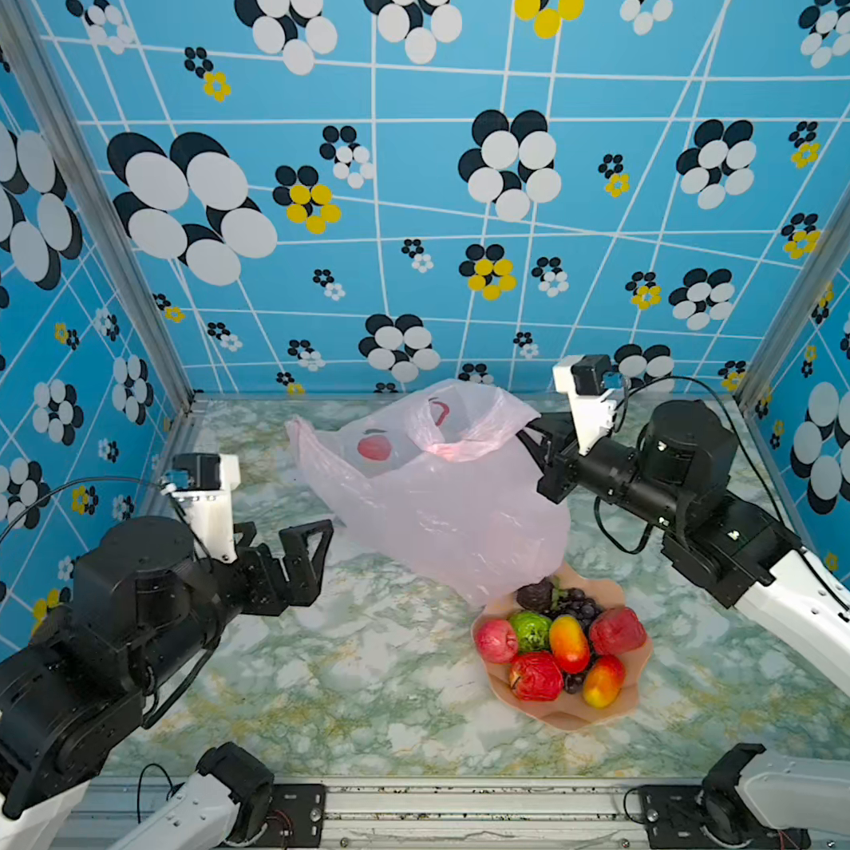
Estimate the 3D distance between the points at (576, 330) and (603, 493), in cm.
64.6
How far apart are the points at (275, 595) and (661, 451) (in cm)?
34.5
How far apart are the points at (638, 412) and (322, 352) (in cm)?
66.2
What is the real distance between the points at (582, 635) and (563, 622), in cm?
3.0
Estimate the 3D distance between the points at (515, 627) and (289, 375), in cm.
70.9
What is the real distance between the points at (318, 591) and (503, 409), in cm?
25.7
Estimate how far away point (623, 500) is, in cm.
56.2
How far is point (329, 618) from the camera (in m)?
0.93
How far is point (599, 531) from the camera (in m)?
0.62
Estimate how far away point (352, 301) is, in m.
1.10
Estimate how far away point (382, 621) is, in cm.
92.4
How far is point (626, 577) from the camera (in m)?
0.97
